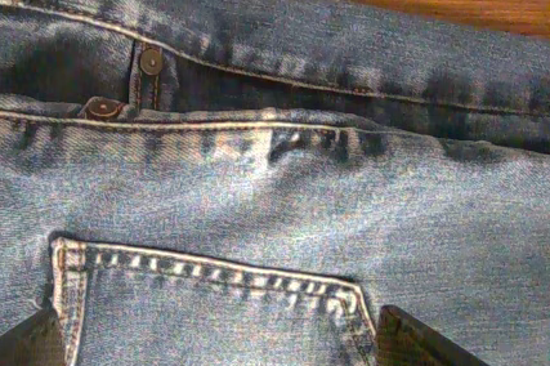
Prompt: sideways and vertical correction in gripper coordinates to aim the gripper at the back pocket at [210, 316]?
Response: 0.4 cm to the left / 5.5 cm down

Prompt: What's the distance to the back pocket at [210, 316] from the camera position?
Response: 17.4 cm

